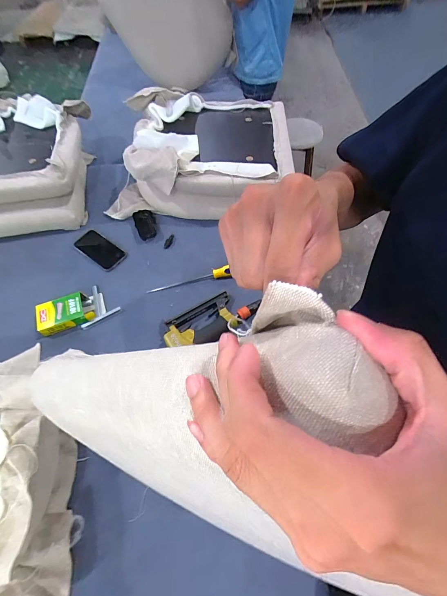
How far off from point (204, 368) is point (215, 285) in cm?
61.5

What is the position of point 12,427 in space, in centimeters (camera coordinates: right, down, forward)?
(-34.9, 21.4, 48.9)

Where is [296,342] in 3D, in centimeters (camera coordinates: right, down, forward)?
(3.5, 2.2, 14.3)

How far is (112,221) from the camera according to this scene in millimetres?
926

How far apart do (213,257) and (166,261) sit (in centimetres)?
13.3

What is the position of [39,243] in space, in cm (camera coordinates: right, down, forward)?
(-55.0, -16.3, 88.4)

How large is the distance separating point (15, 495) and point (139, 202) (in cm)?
77.3

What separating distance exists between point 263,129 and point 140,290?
2.151 feet

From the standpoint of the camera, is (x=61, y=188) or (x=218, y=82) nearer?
(x=61, y=188)

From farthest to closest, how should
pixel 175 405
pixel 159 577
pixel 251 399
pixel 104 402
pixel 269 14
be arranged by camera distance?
pixel 269 14
pixel 159 577
pixel 104 402
pixel 175 405
pixel 251 399

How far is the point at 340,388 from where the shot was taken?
0.12 meters

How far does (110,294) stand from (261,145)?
690 mm

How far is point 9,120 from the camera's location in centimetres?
102.1

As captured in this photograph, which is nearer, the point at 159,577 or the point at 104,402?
the point at 104,402

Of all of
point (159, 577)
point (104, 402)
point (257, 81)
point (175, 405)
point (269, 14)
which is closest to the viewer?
point (175, 405)

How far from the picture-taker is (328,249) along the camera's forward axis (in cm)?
19.2

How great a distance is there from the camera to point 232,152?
0.95 metres

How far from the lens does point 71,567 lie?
50.9cm

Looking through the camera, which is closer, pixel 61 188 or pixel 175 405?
pixel 175 405

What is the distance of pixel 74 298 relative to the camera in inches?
29.36

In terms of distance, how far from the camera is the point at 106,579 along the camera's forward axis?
51.0cm

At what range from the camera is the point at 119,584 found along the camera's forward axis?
1.667 feet

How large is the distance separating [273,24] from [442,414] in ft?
4.56
